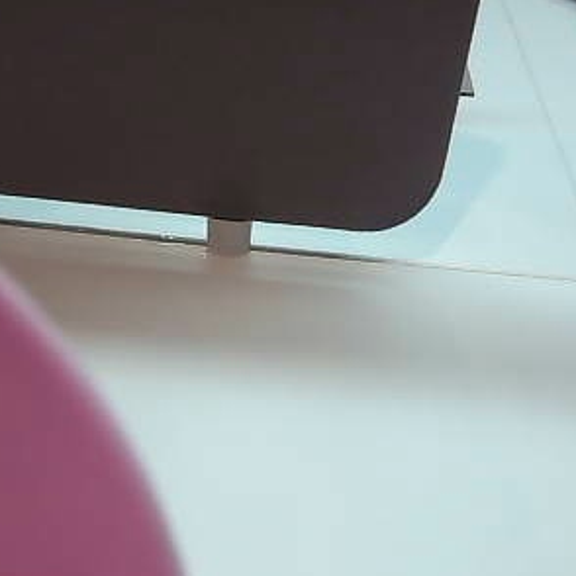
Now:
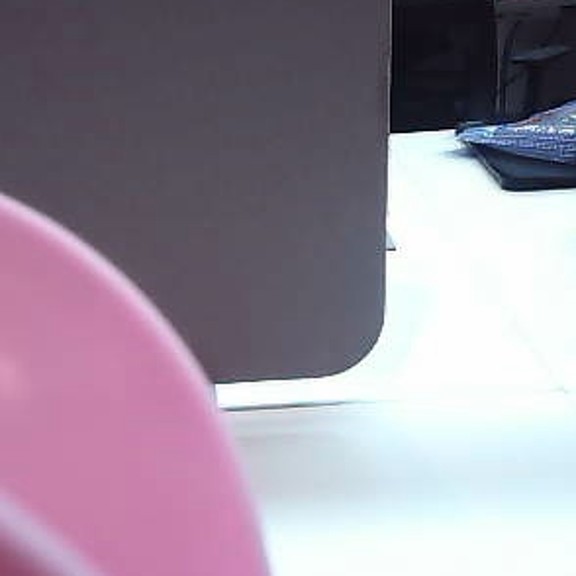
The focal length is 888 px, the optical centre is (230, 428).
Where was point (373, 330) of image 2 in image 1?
[426, 188]
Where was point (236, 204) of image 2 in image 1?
[305, 25]
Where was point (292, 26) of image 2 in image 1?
out of view
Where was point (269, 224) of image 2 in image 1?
[337, 54]
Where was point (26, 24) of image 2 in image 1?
out of view
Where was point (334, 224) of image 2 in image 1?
[408, 65]
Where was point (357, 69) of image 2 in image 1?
out of view
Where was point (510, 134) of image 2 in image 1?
out of view
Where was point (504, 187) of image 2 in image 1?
out of view
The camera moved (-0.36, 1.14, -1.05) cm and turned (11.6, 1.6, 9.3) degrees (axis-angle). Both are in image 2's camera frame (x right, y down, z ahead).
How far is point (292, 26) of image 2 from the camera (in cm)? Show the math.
In image 1: out of view, so can't triangulate
Estimated depth ~ 38.3 cm
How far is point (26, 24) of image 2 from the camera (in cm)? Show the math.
In image 1: out of view, so can't triangulate
Estimated depth ~ 38.2 cm
